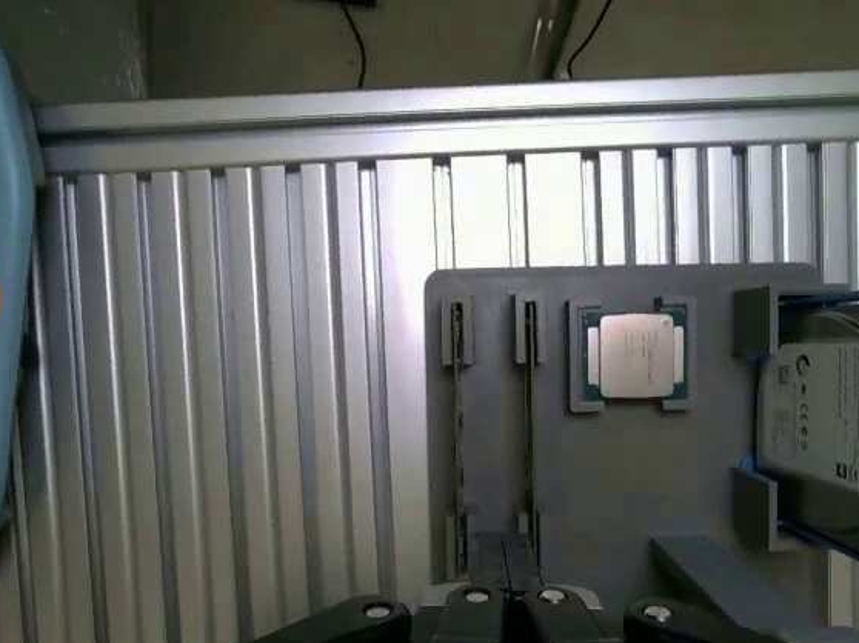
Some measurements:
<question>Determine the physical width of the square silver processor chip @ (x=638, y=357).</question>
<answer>Approx. 3.8 centimeters</answer>
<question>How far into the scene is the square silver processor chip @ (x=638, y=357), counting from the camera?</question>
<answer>Approx. 30.4 centimeters</answer>
